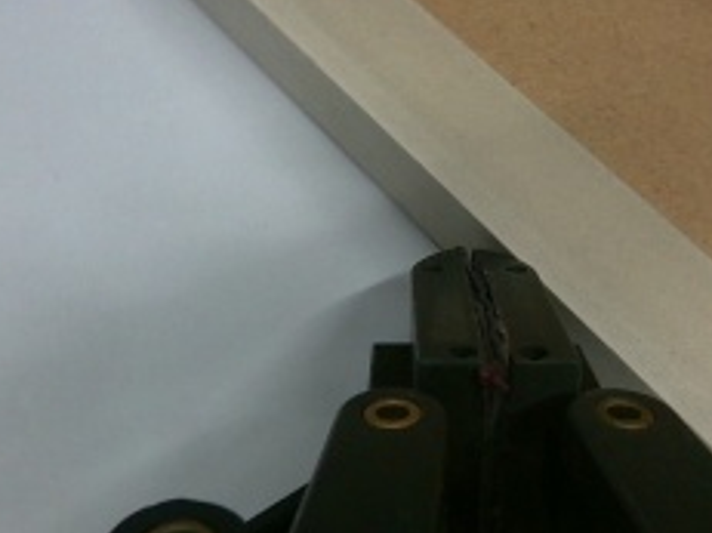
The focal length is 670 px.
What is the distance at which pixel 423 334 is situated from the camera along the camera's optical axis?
3.29 inches

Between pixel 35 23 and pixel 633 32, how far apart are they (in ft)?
0.464

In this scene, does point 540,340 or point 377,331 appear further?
point 377,331

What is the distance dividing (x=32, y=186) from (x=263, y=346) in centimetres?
5.6

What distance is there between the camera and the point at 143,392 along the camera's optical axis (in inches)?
4.55

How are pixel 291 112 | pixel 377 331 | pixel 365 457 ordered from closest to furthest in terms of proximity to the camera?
pixel 365 457, pixel 377 331, pixel 291 112

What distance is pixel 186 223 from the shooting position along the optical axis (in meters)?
0.130

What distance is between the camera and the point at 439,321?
0.086 meters

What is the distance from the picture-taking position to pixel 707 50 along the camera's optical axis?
0.167 m

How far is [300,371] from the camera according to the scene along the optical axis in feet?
0.383

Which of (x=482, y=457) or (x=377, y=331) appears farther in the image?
(x=377, y=331)

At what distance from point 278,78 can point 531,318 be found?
7.8cm

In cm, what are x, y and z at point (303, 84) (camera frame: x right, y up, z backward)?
(-1.0, 3.5, -13.0)

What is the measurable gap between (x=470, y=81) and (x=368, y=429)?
92mm

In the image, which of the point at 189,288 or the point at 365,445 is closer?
the point at 365,445

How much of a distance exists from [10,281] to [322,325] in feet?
0.190

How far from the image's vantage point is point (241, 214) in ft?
0.430

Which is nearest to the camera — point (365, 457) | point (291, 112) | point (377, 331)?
point (365, 457)

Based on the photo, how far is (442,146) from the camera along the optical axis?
12.1cm

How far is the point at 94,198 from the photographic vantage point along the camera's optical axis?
5.21 inches

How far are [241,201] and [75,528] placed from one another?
63mm

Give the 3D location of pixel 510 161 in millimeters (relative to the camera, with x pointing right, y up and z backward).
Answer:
(29, 20, -126)

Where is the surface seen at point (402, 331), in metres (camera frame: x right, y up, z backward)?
(0.008, -0.010, -0.106)
